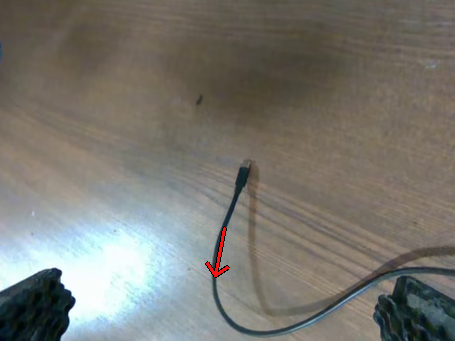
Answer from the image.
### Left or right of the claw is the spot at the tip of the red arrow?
For the spot at the tip of the red arrow, it's left.

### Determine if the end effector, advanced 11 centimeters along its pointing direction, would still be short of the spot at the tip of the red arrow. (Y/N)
Y

